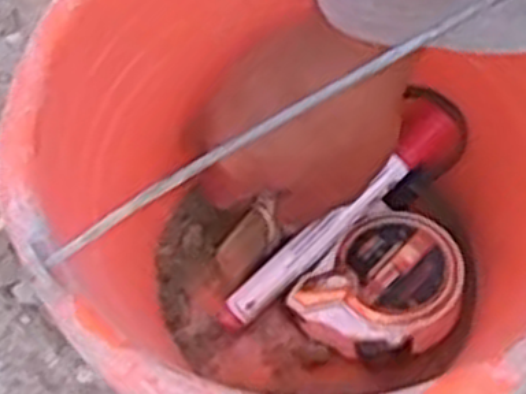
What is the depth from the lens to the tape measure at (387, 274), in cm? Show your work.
Edge pixels: (285, 297), (463, 296)
True size across the line of sight ≈ 8.5 cm
Size in pixels = sqrt((463 - 285)^2 + (297 - 296)^2) = 178 px
Focal length ≈ 1080 px
Distance = focal length * true size / size in pixels = 1080 * 8.5 / 178 = 51.6 cm
